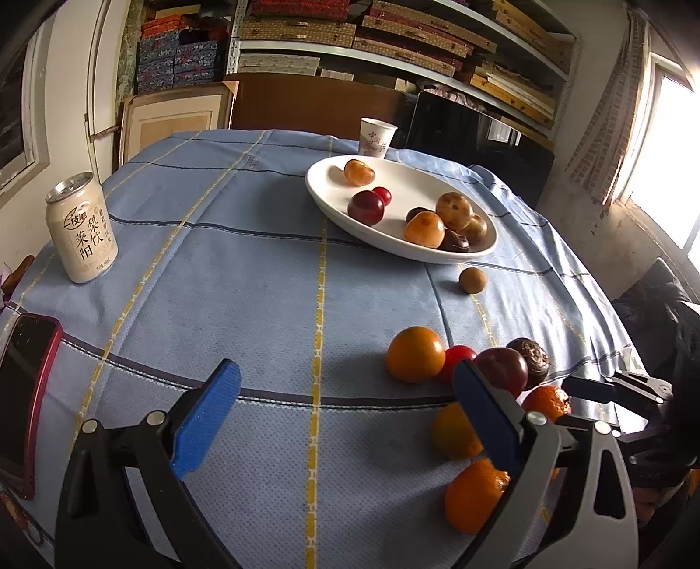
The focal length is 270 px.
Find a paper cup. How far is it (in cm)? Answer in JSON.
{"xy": [375, 133], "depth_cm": 45.0}
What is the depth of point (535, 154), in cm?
115.8
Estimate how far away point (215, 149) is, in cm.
42.6
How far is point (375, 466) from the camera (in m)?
0.131
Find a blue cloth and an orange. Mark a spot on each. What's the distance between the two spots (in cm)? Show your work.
Blue cloth: pixel (229, 263), depth ≈ 22.2 cm
Orange: pixel (416, 350), depth ≈ 16.0 cm
Gap in the image plane ≈ 15.9 cm
Depth gap = 22.2 - 16.0 = 6.2 cm
Straight-line distance = √(gap in the image plane² + depth gap²) = √(15.9² + 6.2²) = 17.1 cm
